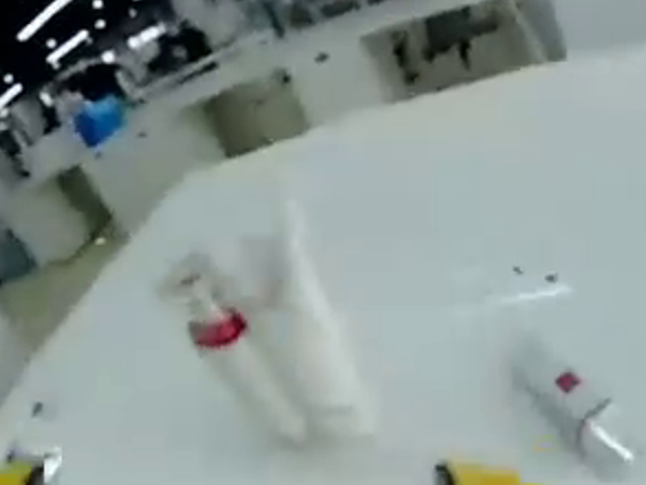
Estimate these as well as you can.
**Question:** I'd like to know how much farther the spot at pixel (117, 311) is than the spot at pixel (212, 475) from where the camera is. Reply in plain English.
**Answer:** by 304 mm

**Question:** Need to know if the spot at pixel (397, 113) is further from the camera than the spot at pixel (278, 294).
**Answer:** yes

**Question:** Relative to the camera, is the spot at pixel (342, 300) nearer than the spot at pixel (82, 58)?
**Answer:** yes

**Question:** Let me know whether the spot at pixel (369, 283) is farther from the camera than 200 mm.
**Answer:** yes

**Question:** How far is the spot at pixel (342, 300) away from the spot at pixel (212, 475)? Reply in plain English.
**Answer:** That's roughly 207 mm.

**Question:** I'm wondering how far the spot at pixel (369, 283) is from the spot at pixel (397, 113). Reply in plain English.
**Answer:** That's roughly 479 mm.

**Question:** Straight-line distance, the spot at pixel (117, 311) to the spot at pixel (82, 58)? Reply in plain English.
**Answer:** That's roughly 5213 mm.

